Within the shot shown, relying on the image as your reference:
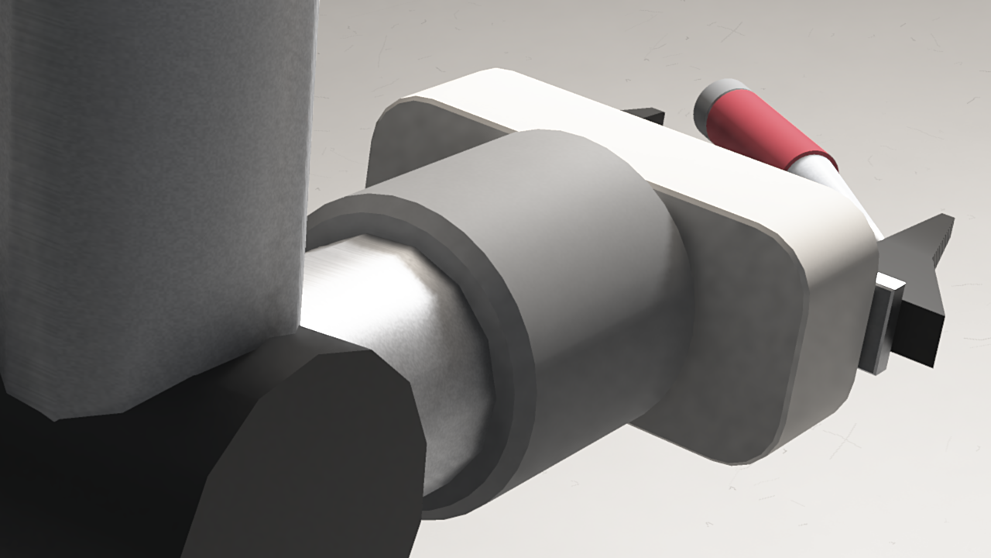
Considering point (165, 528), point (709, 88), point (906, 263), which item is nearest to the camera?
point (165, 528)

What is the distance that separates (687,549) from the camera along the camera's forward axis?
109.0 cm

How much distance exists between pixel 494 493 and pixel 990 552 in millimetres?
623

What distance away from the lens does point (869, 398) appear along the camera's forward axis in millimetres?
1184

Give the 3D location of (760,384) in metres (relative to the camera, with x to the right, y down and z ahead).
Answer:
(0.054, 0.022, 0.529)

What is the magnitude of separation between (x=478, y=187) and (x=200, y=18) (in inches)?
4.69

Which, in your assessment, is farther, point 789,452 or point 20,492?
point 789,452

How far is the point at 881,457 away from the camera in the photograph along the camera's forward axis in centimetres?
114.3

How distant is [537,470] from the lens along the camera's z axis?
1.661 ft

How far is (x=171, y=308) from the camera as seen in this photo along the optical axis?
0.41 m

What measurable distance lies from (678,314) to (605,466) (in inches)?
24.66

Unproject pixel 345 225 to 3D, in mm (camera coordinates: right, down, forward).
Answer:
(-29, -10, 497)

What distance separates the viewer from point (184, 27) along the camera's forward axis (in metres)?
0.39

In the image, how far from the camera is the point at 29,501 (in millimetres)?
414

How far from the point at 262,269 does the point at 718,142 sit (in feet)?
0.84

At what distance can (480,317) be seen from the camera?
1.586 ft

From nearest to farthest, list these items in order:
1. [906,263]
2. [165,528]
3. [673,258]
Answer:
[165,528], [673,258], [906,263]

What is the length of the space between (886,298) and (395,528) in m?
0.14

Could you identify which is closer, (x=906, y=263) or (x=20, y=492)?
(x=20, y=492)

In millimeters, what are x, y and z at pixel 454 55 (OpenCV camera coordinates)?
(-24, -131, 1520)

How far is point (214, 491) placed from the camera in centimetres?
40.1

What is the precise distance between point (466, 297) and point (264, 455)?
0.08m

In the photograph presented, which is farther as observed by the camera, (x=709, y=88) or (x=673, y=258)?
(x=709, y=88)
